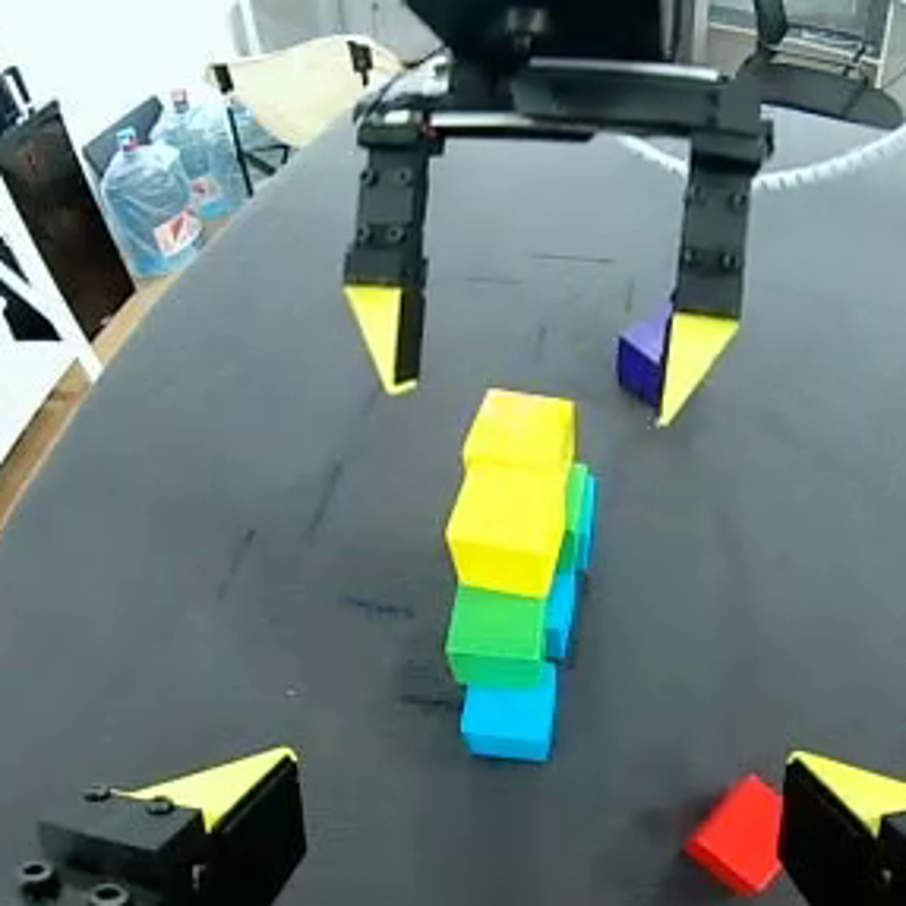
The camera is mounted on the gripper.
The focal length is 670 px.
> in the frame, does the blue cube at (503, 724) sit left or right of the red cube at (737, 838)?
Left
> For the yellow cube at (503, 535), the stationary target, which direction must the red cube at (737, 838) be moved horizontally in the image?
Left
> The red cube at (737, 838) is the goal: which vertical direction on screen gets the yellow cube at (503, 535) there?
Down
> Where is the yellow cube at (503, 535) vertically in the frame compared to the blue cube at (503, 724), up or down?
Up
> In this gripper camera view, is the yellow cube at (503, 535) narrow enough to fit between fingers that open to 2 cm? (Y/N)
N
